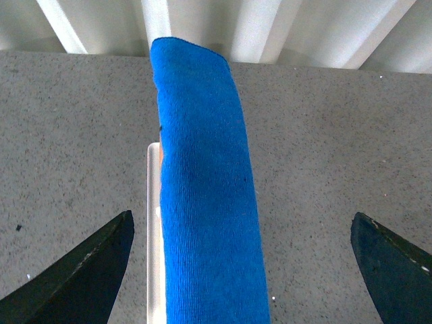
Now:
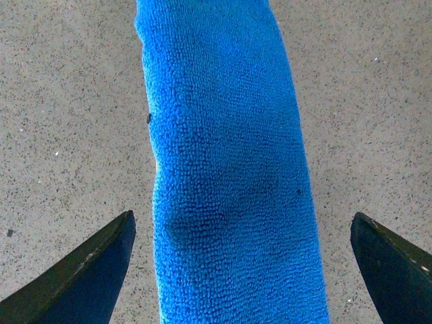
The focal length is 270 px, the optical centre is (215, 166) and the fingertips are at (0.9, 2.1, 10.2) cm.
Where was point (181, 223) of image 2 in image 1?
[178, 179]
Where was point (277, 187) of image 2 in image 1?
[233, 171]
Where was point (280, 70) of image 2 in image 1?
[236, 111]
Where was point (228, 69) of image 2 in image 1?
[205, 106]
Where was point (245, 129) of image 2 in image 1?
[214, 140]
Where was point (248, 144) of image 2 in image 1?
[215, 147]
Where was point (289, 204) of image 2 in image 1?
[239, 186]
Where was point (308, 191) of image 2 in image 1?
[251, 182]
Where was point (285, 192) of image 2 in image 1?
[236, 177]
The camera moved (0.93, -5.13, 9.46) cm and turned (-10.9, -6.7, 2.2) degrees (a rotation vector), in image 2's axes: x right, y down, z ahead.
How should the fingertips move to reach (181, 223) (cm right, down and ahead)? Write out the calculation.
In image 1: (178, 179)
Lens distortion: small
With the camera's turn undone = (178, 179) rotated by (10.9, 6.7, -2.2) degrees = (209, 128)
Parallax in y = 128 − 223 = -95 px
Pixels from centre = 128 − 166 = -38 px
Depth = (focal length × move down − pixels from centre × move ahead) ÷ parallax = (270 × (-5.13) − (-38) × 9.46) ÷ (-95) = (-1385.1 − (-359.48)) ÷ (-95) = -1025.62 ÷ (-95) = 10.8 cm
Right of the camera = (x − centre x) × depth ÷ focal length = (181 − 215) × 10.8 ÷ 270 = -1.4 cm
Down from the camera = (y − centre y) × depth ÷ focal length = (223 − 166) × 10.8 ÷ 270 = 2.3 cm
Offset = (right, down, depth) − fingertips = (-1.4, 2.3, 10.8) − (0.9, 2.1, 10.2) = (-2.3, 0.2, 0.6) cm
Between the fingers? maybe
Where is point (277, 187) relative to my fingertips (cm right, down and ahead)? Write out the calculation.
In image 1: (233, 171)
Lens distortion: small
With the camera's turn undone = (233, 171) rotated by (10.9, 6.7, -2.2) degrees = (265, 117)
Parallax in y = 117 − 187 = -70 px
Pixels from centre = 117 − 166 = -49 px
Depth = (focal length × move down − pixels from centre × move ahead) ÷ parallax = (270 × (-5.13) − (-49) × 9.46) ÷ (-70) = (-1385.1 − (-463.54)) ÷ (-70) = -921.56 ÷ (-70) = 13.2 cm
Right of the camera = (x − centre x) × depth ÷ focal length = (277 − 215) × 13.2 ÷ 270 = 3.0 cm
Down from the camera = (y − centre y) × depth ÷ focal length = (187 − 166) × 13.2 ÷ 270 = 1.0 cm
Offset = (right, down, depth) − fingertips = (3.0, 1.0, 13.2) − (0.9, 2.1, 10.2) = (2.1, -1.1, 3.0) cm
Between the fingers? no
